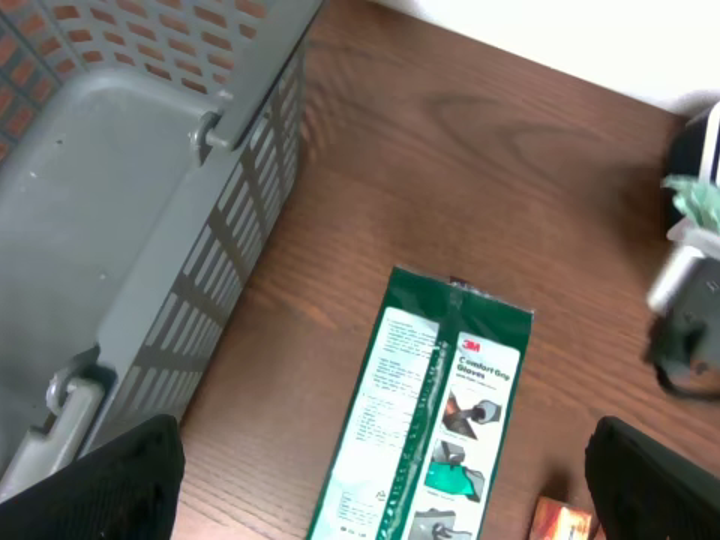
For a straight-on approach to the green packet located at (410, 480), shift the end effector 24 mm right and 261 mm down.
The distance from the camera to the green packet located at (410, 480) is 403 mm.
